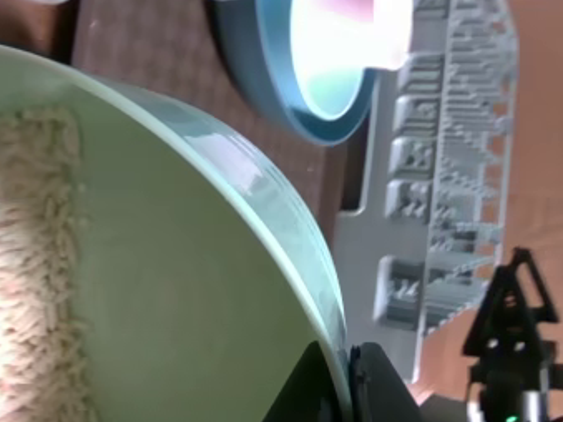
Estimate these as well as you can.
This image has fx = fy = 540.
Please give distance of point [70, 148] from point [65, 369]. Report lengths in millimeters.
60
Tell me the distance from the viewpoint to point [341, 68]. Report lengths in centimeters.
38.7
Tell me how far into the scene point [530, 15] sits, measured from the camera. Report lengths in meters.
1.012
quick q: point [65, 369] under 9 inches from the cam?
Yes.
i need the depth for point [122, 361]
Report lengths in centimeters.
14.6
